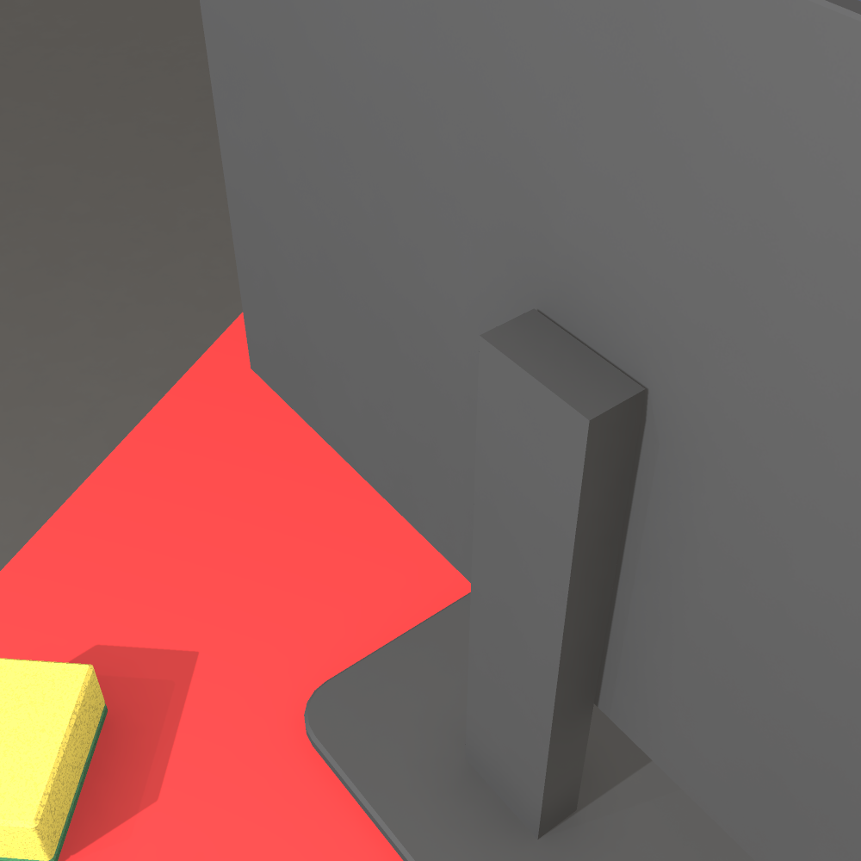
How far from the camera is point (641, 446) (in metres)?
0.40

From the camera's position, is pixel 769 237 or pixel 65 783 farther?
pixel 65 783

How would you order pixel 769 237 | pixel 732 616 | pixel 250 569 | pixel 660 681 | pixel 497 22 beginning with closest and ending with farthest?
pixel 769 237 → pixel 497 22 → pixel 732 616 → pixel 660 681 → pixel 250 569

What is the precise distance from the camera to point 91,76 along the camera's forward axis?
111.79 inches

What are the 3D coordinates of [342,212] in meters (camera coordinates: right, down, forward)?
(-0.038, -0.094, 0.502)

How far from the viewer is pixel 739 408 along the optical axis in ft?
1.15

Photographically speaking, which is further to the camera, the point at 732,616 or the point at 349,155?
the point at 349,155

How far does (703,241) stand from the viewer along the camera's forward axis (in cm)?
33.3

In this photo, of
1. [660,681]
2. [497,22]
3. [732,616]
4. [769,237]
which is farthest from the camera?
[660,681]

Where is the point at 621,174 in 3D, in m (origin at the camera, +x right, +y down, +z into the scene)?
(0.057, -0.077, 0.349)

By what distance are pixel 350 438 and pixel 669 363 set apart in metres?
0.26

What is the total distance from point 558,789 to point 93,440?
1498 mm

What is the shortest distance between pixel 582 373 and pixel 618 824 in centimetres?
27.3

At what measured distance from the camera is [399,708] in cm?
60.8

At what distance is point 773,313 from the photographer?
12.73 inches

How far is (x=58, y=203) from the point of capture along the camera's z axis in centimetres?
241.9

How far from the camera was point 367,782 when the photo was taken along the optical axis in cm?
57.7

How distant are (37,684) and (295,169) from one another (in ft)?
0.94

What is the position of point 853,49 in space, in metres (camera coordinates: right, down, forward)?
(0.097, -0.087, 0.268)

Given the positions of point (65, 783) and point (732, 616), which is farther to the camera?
point (65, 783)

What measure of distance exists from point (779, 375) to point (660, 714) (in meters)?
0.19

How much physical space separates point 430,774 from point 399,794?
0.02m

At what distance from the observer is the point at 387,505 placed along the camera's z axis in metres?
0.73
